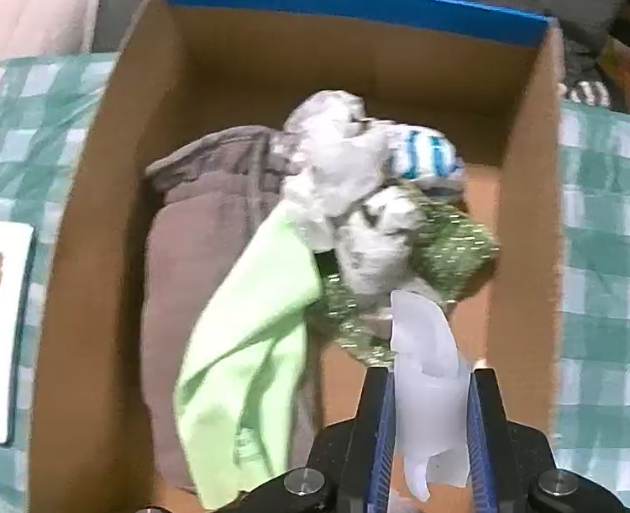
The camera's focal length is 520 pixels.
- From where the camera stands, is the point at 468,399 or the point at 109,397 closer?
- The point at 468,399 is the nearer one.
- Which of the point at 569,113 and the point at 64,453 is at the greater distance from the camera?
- It's the point at 569,113.
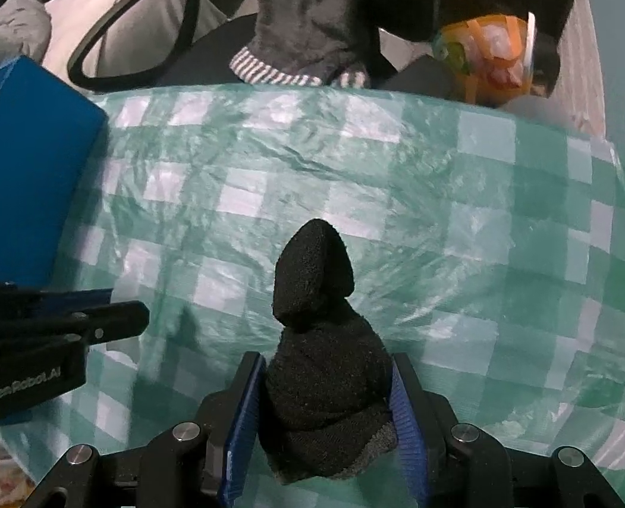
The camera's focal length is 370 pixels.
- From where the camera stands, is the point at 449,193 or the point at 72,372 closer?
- The point at 72,372 is the nearer one.
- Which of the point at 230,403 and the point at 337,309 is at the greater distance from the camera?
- It's the point at 337,309.
